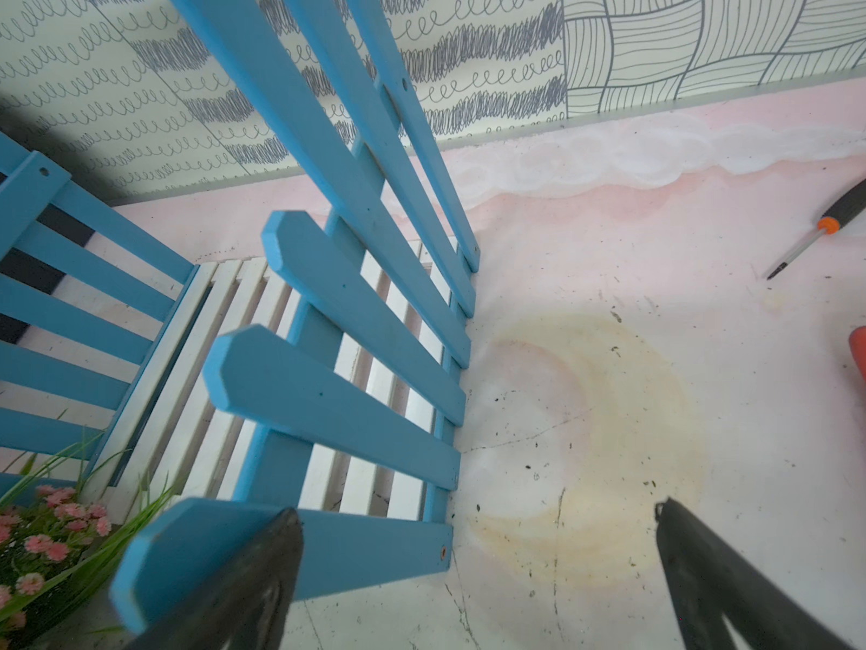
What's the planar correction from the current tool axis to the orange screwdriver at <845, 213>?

8.9 inches to the right, then 1.7 inches up.

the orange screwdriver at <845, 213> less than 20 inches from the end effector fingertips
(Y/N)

Y.

